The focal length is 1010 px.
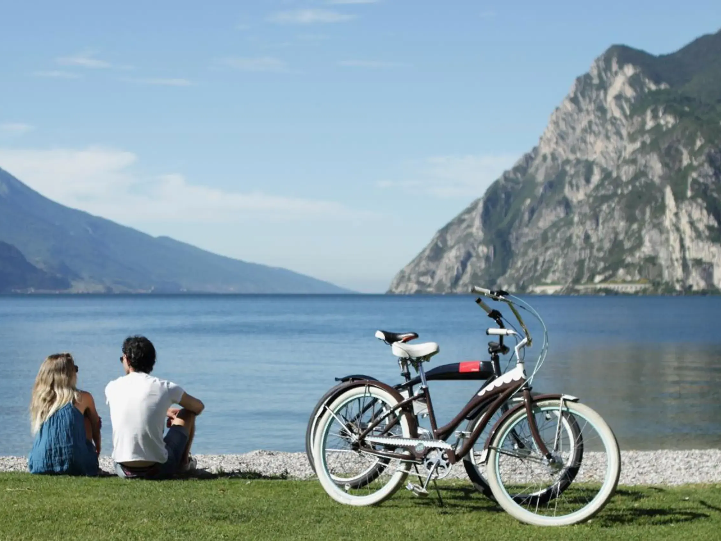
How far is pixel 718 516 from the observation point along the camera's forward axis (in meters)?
10.4

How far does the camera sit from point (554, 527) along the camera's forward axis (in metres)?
9.44

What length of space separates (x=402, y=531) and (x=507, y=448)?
4.37 ft

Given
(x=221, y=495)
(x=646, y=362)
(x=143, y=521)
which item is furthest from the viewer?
(x=646, y=362)

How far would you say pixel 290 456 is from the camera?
20653 mm

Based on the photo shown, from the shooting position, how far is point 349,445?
34.8 ft

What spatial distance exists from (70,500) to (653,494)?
6.65 m

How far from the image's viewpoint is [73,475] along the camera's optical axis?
12196mm

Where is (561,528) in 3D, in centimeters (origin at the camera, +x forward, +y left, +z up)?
(942, -186, -239)

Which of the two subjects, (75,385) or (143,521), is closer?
(143,521)

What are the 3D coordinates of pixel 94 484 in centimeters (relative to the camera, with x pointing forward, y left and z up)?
(1145, 305, -245)

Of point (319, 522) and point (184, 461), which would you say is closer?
point (319, 522)

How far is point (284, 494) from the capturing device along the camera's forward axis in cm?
1139

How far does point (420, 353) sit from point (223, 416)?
23645 millimetres

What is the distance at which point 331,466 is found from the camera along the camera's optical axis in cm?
1078

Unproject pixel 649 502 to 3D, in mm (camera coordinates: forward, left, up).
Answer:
(11196, -3180, -2551)

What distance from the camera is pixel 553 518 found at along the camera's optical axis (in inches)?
375

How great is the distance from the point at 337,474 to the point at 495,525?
1.97m

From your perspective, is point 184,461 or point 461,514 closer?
point 461,514

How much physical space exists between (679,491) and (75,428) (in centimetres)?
734

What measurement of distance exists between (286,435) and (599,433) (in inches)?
772

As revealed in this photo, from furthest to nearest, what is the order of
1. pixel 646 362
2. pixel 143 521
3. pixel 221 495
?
1. pixel 646 362
2. pixel 221 495
3. pixel 143 521

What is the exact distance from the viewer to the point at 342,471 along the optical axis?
10804 millimetres
